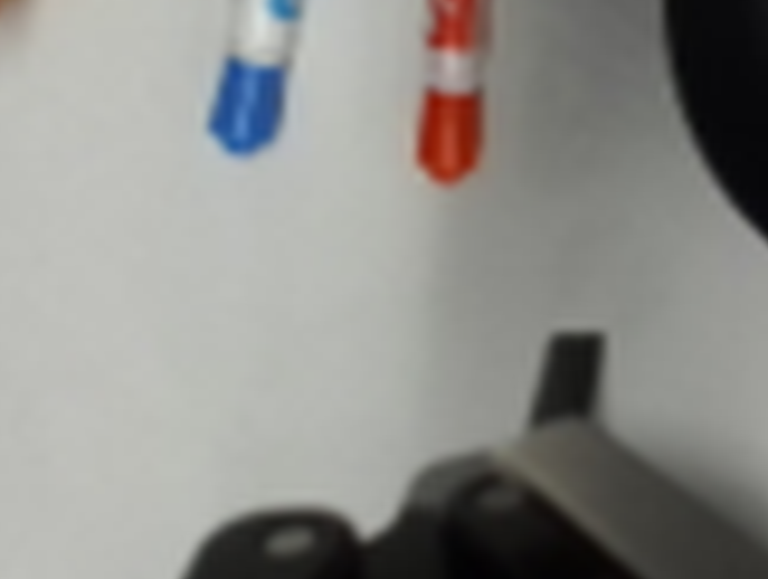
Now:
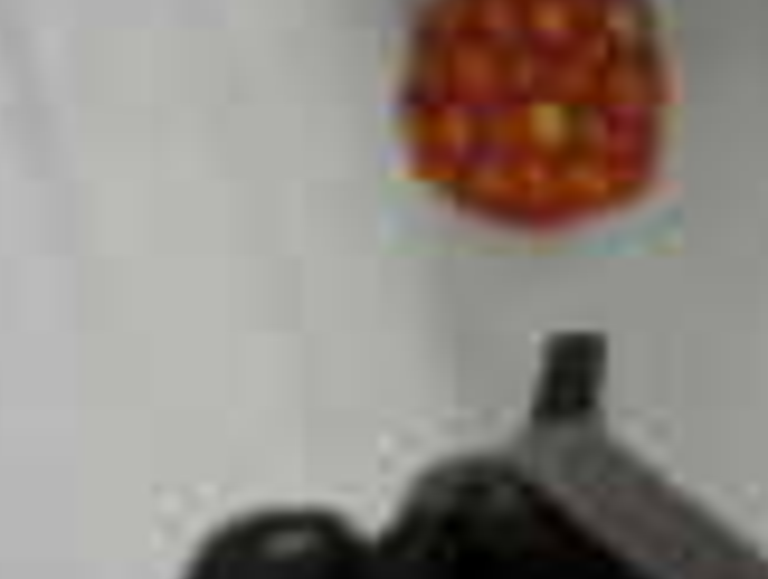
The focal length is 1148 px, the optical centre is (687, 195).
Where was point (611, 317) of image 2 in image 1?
out of view
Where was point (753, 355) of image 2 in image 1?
[110, 225]
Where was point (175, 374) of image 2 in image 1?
out of view
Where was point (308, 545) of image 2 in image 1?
on the gripper
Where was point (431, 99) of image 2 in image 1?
out of view
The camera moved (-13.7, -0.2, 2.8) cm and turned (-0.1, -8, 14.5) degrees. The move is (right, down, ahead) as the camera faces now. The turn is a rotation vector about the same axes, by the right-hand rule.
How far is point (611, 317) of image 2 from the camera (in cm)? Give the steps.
Same point in image 1: out of view, so can't triangulate
Estimated depth ≈ 33.4 cm
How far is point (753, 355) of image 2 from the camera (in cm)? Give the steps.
Same point in image 1: (110, 225)
Lens distortion: small
With the camera's turn undone = (110, 225) rotated by (0.1, 8, -14.5) degrees = (321, 337)
Shift in x = 321 - 753 = -432 px
Pixels from centre = 321 - 687 = -366 px
Depth = (focal length · move right - pixels from centre · move ahead) / shift = (1148 · (-13.7) - (-366) · 2.8) / (-432) = (-15727.6 - (-1024.8)) / (-432) = -14702.8 / (-432) = 34.0 cm
